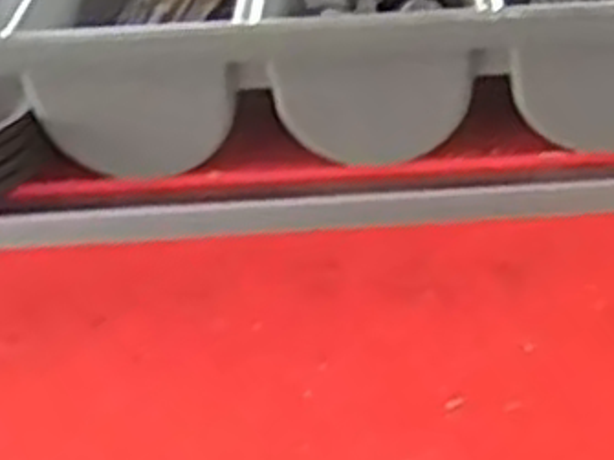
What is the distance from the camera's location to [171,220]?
0.661 m

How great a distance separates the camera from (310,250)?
0.666 m

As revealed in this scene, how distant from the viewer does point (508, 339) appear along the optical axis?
704 millimetres

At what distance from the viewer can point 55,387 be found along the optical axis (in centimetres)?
75.3

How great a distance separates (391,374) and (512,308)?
0.286 feet

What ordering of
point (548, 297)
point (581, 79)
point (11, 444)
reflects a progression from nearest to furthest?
1. point (581, 79)
2. point (548, 297)
3. point (11, 444)

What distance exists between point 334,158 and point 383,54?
7.2cm

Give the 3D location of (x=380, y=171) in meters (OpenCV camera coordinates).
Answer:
(0.038, -0.031, 0.623)

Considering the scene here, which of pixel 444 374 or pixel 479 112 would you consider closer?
pixel 479 112

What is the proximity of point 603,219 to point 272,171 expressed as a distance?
0.182 metres

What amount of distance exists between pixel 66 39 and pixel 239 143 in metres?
0.101

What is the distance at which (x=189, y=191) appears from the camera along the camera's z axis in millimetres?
644

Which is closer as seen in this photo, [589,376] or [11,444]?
[589,376]

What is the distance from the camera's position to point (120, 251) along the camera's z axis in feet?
2.241

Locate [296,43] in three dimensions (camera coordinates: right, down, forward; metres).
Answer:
(-0.006, -0.090, 0.572)

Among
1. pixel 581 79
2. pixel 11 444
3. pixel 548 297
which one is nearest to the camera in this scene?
pixel 581 79

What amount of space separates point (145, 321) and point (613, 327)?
273 millimetres

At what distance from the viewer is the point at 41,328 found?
0.717 m

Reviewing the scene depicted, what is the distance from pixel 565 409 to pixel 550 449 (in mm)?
37

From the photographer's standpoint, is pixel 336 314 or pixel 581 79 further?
pixel 336 314

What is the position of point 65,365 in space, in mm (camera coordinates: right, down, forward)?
(-141, 79, 735)

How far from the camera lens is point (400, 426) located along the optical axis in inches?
29.69

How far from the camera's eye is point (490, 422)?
0.745 meters
